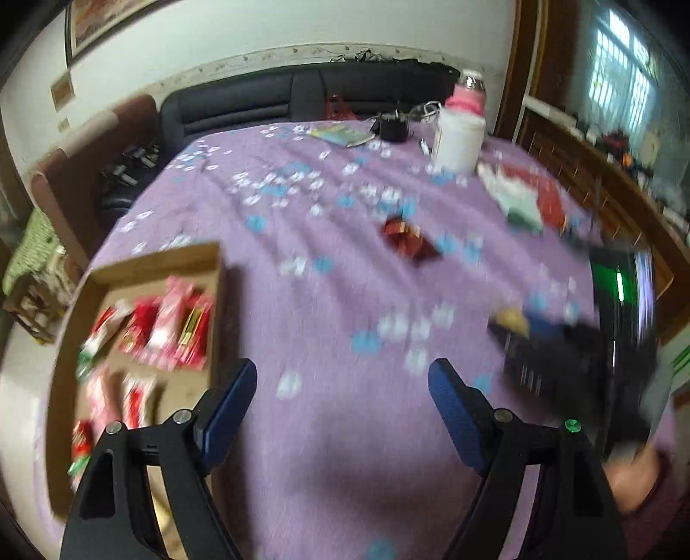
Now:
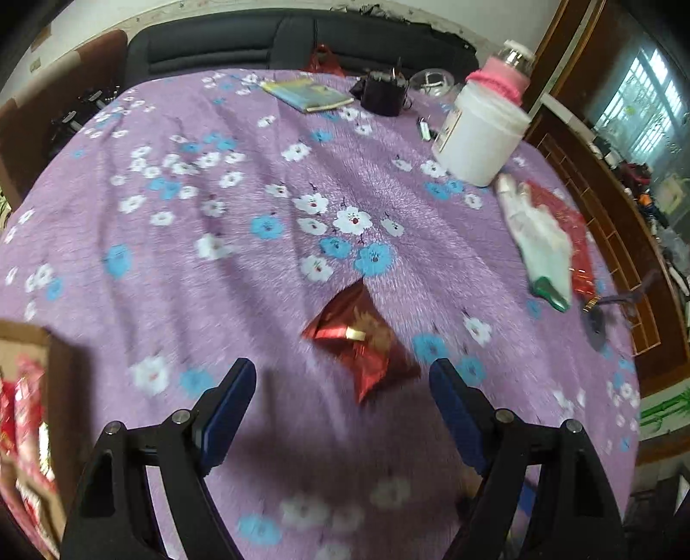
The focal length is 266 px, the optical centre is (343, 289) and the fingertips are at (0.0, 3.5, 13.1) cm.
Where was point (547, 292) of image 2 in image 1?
[520, 221]
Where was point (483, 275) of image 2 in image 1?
[472, 214]
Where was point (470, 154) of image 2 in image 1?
[454, 154]
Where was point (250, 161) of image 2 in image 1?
[324, 175]
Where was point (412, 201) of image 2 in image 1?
[424, 185]
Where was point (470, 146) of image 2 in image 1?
[453, 149]
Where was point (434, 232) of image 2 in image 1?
[440, 198]
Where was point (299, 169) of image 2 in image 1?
[355, 177]
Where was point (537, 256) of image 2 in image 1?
[510, 204]
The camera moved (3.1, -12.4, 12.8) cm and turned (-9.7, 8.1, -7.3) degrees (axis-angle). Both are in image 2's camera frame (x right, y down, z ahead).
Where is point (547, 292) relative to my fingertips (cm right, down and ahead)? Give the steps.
In image 1: (520, 221)
Lens distortion: too large to triangulate
Depth: about 19.9 cm
Right of the camera: about 19.6 cm
Down from the camera: about 0.3 cm
Offset = (right, down, depth) - fingertips = (19.6, 0.3, 19.9) - (0.0, 3.5, 13.1) = (19.6, -3.2, 6.8) cm
If I closed now, would that point be between the fingertips? no
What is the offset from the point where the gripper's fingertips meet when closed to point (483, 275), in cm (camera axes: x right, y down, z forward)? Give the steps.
In image 1: (472, 214)
Lens distortion: too large to triangulate
Depth: about 18.9 cm
Right of the camera: about 11.1 cm
Down from the camera: about -1.1 cm
Offset = (right, down, depth) - fingertips = (11.1, -1.1, 18.9) - (0.0, 3.5, 13.1) = (11.1, -4.6, 5.8) cm
If I closed now, would that point be between the fingertips? no
